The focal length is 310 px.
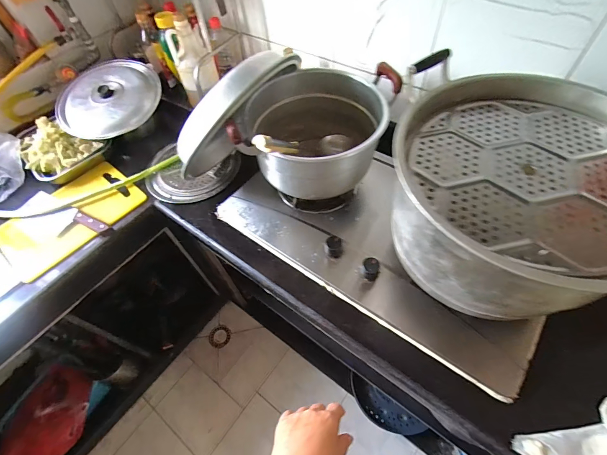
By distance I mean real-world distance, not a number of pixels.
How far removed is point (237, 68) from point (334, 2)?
1.020ft

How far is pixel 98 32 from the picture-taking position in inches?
36.55

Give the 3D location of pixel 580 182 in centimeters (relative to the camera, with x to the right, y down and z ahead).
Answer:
(37.3, -6.0, 41.9)

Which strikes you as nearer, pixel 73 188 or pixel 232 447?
pixel 73 188

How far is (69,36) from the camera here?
0.88 meters

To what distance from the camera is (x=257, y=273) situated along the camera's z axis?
688 millimetres

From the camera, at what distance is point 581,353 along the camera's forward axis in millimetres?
540

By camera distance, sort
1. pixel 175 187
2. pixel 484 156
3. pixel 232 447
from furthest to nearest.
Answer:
pixel 232 447 > pixel 175 187 > pixel 484 156

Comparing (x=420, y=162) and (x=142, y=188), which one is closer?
(x=420, y=162)

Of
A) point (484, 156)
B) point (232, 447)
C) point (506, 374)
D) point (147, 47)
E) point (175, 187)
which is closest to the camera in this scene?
point (484, 156)

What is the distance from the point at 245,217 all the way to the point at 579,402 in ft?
2.36

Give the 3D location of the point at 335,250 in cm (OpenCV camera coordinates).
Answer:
(7.0, 4.9, 67.5)

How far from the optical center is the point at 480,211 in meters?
0.41

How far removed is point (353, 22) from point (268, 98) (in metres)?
0.27

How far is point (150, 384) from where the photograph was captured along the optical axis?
1272 millimetres

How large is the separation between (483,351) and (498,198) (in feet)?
0.98

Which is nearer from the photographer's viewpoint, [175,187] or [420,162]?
[420,162]

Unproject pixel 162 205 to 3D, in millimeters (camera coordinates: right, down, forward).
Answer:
(-370, -56, 816)

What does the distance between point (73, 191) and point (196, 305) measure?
2.421 ft

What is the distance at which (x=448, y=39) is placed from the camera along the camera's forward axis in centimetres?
61.8

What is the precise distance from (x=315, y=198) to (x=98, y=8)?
872mm

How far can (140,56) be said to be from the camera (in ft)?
3.39

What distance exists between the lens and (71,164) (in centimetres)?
85.5
